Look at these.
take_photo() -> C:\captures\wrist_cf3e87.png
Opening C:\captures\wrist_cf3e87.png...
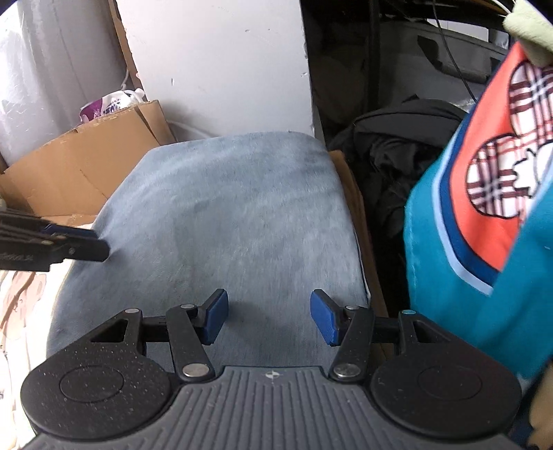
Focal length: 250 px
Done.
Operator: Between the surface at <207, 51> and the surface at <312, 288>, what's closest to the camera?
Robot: The surface at <312, 288>.
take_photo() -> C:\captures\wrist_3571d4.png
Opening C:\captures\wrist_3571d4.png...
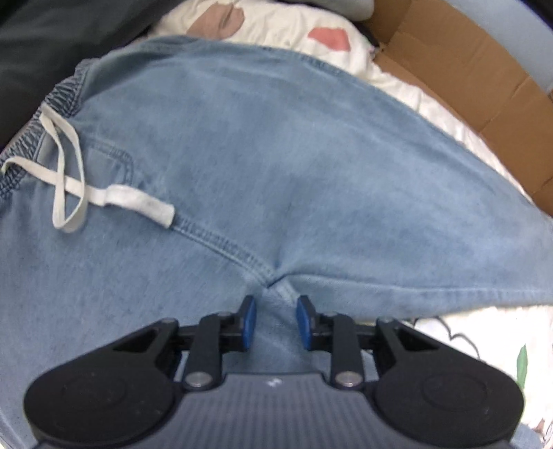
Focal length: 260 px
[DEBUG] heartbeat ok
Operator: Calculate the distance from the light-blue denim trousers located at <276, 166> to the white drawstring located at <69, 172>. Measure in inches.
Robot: 7.1 inches.
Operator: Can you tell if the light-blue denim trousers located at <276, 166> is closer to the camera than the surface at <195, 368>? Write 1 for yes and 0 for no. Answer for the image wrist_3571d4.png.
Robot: 0
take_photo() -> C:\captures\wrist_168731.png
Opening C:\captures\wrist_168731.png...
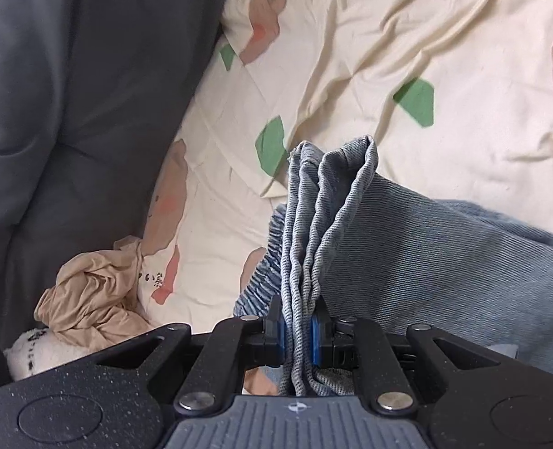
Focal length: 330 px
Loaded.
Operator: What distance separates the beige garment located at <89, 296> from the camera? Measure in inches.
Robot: 20.0 inches.
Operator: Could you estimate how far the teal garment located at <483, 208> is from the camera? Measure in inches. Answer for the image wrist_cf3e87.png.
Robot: 4.4 inches.
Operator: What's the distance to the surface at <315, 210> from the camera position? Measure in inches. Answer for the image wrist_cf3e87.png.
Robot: 7.6 inches.
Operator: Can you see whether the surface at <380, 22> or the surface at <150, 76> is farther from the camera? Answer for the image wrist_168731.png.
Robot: The surface at <150, 76>.
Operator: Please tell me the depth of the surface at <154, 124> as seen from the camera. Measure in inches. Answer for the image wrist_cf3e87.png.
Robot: 11.9 inches.
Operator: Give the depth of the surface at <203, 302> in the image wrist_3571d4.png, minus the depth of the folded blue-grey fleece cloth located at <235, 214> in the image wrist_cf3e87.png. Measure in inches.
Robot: -1.3 inches.
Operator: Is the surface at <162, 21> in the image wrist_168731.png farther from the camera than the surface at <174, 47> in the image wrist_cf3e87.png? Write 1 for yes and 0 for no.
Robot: 1
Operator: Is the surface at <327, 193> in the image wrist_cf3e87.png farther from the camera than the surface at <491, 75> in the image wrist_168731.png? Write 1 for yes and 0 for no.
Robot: 0
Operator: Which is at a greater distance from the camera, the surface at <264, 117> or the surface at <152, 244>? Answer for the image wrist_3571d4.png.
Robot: The surface at <264, 117>.
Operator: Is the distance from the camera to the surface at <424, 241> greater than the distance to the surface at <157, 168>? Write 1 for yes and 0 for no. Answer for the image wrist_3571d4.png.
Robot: 1
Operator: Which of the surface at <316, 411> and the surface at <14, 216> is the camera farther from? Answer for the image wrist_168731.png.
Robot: The surface at <14, 216>.
